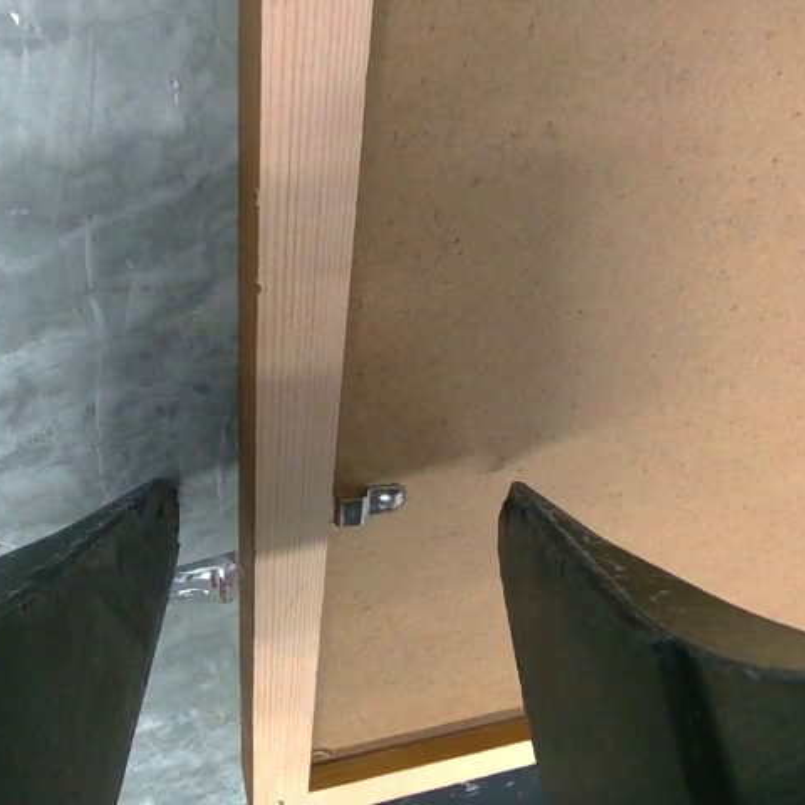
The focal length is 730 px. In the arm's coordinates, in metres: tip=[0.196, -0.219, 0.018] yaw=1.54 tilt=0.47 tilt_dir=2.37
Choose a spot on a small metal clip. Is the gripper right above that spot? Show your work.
Small metal clip: pixel (368, 500)
Where the gripper would land: (335, 491)
Gap right in the image ~ 0.009 m
Gap up in the image ~ -0.007 m
Image right, in the arm's axes = (cos(yaw), sin(yaw)) = (cos(1.54), sin(1.54)) = (0.031, 1.000)
Image up, in the arm's axes = (-sin(yaw), cos(yaw)) = (-1.000, 0.031)
Move = gap right * image right + gap up * image up = 0.009 * (0.031, 1.000) + (-0.007) * (-1.000, 0.031) = (0.007, 0.009) m
Goal = tip + move = (0.196, -0.219) + (0.007, 0.009) = (0.203, -0.210) m
Distance to move = sqrt(0.007**2 + 0.009**2) = 0.011 m
Lined up (within 0.02 m)? 0.011 < 0.02, so yes
